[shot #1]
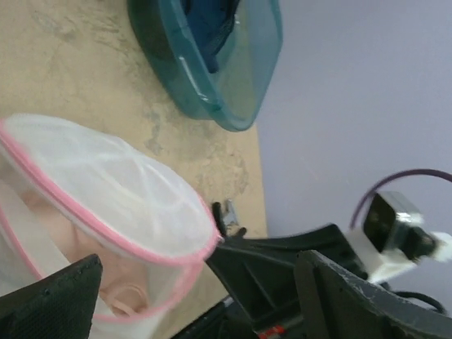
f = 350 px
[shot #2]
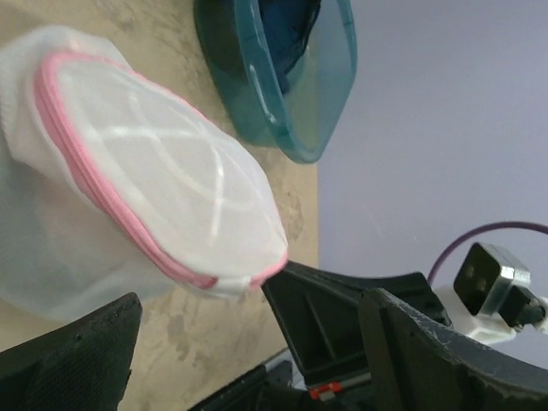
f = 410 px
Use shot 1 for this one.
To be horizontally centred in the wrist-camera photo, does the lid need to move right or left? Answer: right
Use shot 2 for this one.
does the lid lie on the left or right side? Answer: left
